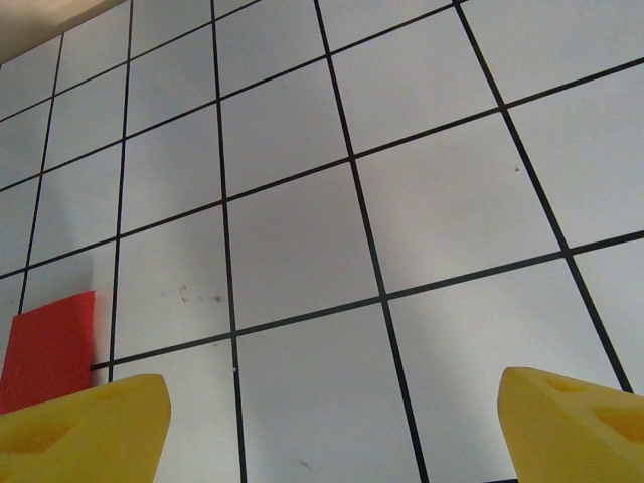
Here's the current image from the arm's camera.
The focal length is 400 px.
(1) Estimate depth: the point at (567,262).
Solution: 0.207 m
(2) What's the spatial distance between the point at (280,425) and the point at (357,346)?
Solution: 0.063 m
(3) Please give distance of the point at (401,358) from the point at (503,76).
Solution: 0.191 m
(4) Can you tell how far the point at (280,425) is from the camera?
Solution: 0.227 m
(5) Between the point at (401,358) and the point at (161,246), which is nearer the lens?
Solution: The point at (401,358)
(6) Could you estimate how far the point at (503,76) is from the camera?
Solution: 0.256 m
(7) How far away does the point at (357,346) sit from the point where this was shot?
Solution: 0.228 m
